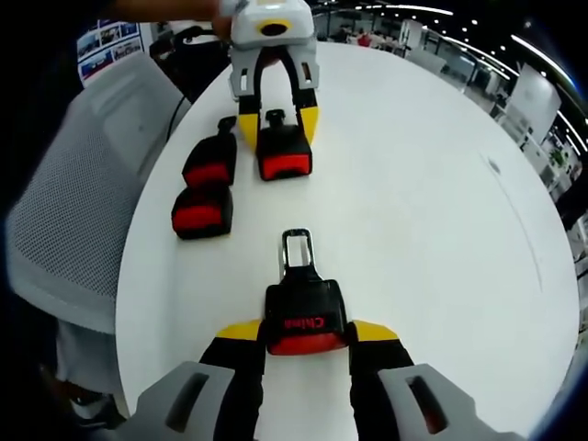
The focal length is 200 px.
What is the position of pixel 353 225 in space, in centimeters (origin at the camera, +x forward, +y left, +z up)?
(17.0, -4.8, 0.2)

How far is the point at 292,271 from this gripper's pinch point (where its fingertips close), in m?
0.033

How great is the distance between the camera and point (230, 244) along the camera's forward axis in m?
0.160

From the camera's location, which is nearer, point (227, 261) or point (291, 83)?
point (227, 261)

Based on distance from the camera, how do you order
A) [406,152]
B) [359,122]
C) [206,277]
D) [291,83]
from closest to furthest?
[206,277]
[291,83]
[406,152]
[359,122]

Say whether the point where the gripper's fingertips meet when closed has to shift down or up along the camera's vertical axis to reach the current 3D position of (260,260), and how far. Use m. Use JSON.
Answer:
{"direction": "up", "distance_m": 0.035}

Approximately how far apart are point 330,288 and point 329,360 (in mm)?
57

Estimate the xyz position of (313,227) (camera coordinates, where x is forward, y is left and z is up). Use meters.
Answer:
(0.169, -0.012, 0.000)

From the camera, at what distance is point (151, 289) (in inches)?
5.33

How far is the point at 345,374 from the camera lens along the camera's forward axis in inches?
4.30

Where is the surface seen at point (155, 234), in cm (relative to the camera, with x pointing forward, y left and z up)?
(16.4, 15.1, -0.8)

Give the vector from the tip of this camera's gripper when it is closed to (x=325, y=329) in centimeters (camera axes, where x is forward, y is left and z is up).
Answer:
(-2.7, -1.0, 0.4)

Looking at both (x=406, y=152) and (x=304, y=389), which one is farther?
(x=406, y=152)

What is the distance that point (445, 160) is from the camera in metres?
0.229

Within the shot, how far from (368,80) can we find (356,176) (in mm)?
422

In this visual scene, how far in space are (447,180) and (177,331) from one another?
349 millimetres

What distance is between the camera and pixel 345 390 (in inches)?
4.04

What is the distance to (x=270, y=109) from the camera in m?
0.278

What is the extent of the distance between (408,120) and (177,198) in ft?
1.242

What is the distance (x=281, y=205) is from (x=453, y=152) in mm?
315

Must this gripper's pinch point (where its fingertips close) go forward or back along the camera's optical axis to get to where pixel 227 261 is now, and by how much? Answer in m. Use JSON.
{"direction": "forward", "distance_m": 0.027}

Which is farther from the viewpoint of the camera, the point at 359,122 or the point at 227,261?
the point at 359,122

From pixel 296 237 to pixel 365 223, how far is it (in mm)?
64

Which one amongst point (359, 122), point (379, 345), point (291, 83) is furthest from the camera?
point (359, 122)

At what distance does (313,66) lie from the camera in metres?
0.163

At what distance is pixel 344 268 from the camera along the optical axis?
0.493 ft

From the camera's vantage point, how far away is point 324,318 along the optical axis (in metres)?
0.103
